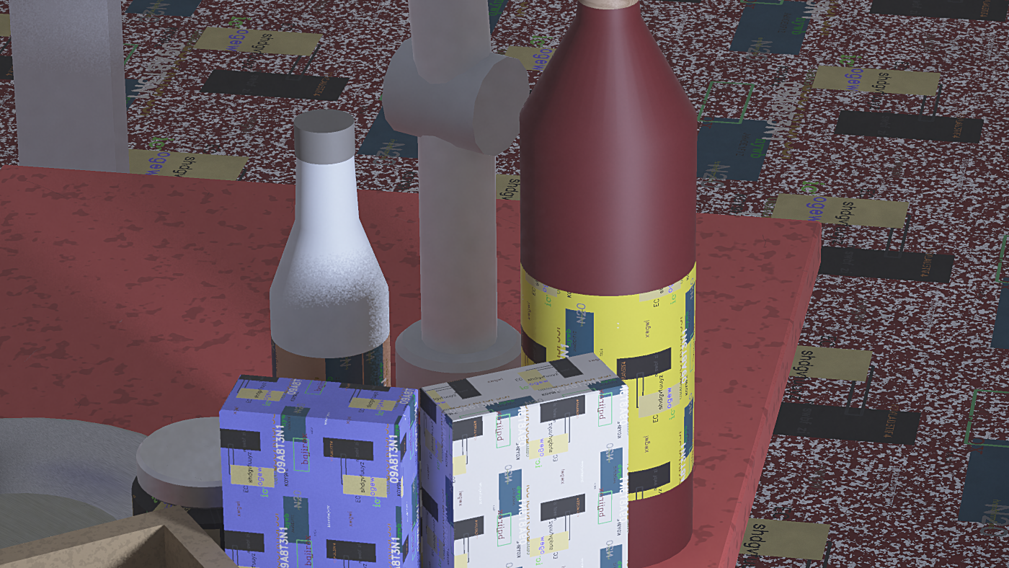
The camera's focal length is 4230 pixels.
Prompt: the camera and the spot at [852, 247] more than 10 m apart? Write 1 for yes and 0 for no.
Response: 0

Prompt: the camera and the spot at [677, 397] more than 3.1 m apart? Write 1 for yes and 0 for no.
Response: 0

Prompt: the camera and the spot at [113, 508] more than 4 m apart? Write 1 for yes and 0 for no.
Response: 0

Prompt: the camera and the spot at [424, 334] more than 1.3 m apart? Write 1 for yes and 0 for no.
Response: 1

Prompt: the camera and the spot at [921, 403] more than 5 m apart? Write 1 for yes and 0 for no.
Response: 0

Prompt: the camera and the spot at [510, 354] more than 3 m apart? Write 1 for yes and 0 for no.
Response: 0

